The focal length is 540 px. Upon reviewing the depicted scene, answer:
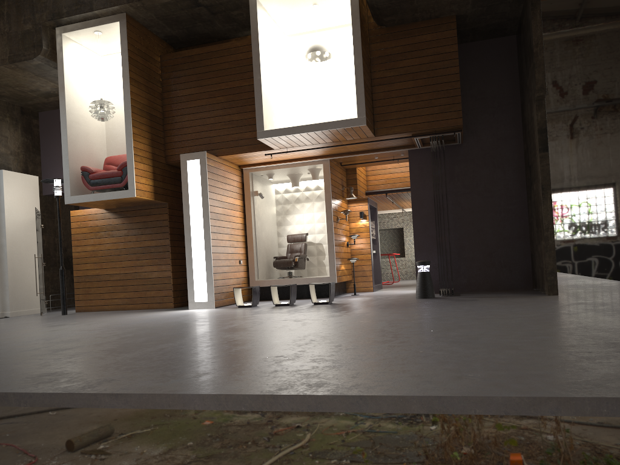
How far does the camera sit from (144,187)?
1046 cm

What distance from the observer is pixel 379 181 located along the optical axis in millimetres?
14438

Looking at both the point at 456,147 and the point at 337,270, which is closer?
the point at 456,147

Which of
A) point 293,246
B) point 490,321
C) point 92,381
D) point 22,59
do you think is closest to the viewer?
point 92,381

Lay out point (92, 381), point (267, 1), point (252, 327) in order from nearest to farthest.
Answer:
1. point (92, 381)
2. point (252, 327)
3. point (267, 1)

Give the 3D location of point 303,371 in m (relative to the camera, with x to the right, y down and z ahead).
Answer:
(-0.04, 0.74, 3.55)

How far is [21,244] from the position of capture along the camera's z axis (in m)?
12.0

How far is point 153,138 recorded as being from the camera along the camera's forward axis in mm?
10888

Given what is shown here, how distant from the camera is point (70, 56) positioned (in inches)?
426

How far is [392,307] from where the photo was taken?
26.7 feet

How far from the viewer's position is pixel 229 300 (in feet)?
36.4

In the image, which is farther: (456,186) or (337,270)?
(337,270)

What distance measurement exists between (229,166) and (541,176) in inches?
246

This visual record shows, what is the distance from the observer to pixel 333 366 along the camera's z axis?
3.65 m

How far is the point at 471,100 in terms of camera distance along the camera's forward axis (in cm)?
1093

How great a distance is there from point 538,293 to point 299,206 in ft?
20.6

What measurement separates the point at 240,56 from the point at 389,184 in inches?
214

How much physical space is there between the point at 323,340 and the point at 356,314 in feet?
8.13

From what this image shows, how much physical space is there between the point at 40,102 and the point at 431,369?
1287 cm

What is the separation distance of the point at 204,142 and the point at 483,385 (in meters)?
9.27

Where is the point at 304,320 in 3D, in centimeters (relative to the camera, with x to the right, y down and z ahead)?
(-7, 80, 699)

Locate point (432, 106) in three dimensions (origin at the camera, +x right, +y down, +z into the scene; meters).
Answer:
(2.22, -2.79, 9.78)

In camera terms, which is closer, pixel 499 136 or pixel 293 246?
pixel 499 136
